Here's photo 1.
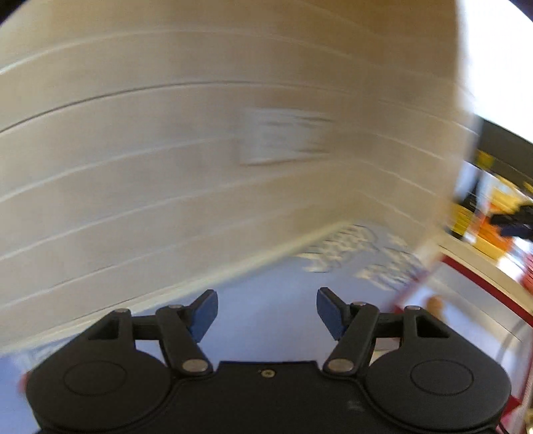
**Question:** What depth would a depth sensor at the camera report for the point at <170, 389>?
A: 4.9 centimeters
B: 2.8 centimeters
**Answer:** A: 4.9 centimeters

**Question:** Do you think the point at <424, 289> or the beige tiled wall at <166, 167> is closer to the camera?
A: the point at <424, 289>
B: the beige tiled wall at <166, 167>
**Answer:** B: the beige tiled wall at <166, 167>

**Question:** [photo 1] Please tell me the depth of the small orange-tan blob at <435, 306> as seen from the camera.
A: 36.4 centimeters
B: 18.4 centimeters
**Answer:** A: 36.4 centimeters

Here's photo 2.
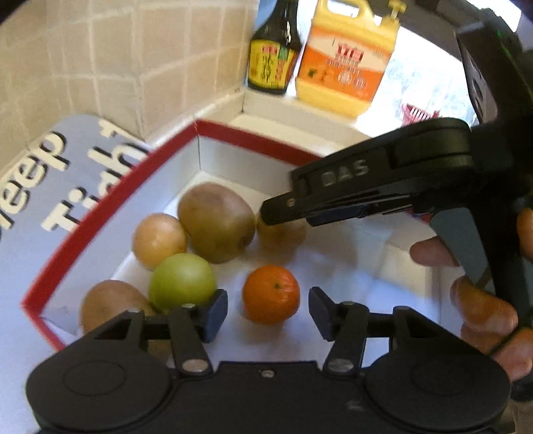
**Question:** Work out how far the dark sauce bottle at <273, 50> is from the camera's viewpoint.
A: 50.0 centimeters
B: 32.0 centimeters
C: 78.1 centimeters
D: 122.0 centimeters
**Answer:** B: 32.0 centimeters

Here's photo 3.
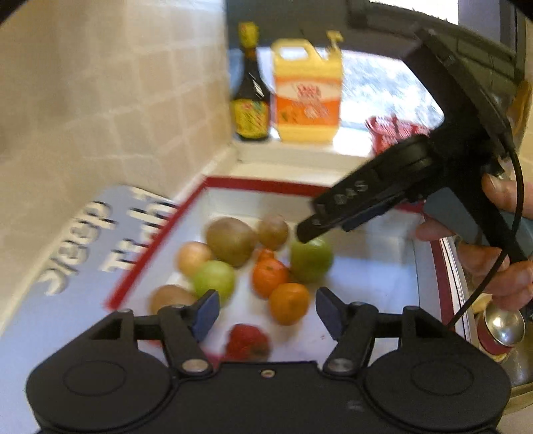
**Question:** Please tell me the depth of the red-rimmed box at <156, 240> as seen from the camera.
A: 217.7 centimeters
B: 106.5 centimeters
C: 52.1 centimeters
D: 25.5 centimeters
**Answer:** D: 25.5 centimeters

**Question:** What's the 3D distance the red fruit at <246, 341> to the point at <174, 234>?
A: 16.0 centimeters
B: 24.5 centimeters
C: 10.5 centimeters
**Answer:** A: 16.0 centimeters

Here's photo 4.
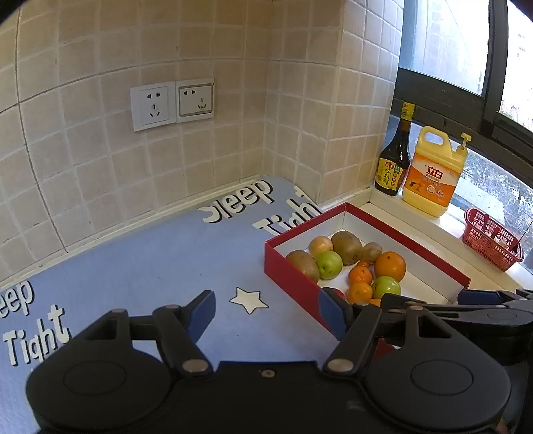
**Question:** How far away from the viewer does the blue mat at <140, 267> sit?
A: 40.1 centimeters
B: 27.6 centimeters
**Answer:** A: 40.1 centimeters

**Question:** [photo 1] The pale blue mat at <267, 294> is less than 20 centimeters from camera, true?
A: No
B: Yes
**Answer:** A: No

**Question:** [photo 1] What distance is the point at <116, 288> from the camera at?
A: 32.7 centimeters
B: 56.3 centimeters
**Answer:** A: 32.7 centimeters

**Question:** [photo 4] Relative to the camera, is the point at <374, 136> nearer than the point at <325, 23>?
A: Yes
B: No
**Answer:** B: No

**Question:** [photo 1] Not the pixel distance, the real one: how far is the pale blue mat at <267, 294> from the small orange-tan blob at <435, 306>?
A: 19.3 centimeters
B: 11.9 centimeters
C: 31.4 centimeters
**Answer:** C: 31.4 centimeters

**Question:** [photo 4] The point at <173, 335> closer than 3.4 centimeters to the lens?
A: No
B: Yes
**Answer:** A: No

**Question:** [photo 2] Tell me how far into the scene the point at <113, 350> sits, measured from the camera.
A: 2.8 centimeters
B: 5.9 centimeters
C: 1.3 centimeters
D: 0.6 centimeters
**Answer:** B: 5.9 centimeters

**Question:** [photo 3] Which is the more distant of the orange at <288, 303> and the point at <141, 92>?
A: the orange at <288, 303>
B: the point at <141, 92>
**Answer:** B: the point at <141, 92>

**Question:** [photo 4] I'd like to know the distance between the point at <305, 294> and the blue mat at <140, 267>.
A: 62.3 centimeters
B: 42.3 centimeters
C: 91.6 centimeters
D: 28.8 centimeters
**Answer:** D: 28.8 centimeters

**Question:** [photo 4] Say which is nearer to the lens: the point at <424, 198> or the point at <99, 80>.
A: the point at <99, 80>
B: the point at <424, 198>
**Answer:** A: the point at <99, 80>

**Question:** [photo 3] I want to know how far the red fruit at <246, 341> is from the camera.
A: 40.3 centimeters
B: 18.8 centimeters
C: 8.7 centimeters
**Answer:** B: 18.8 centimeters

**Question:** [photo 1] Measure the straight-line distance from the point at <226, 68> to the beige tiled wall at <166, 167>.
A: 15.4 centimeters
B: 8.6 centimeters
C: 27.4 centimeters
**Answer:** A: 15.4 centimeters

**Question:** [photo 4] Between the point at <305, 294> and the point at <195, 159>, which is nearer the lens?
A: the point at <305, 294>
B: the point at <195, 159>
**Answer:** A: the point at <305, 294>

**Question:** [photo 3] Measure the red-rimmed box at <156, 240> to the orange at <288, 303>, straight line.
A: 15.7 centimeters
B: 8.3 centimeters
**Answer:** A: 15.7 centimeters

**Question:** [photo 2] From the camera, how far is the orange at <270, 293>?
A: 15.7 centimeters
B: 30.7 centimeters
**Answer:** A: 15.7 centimeters

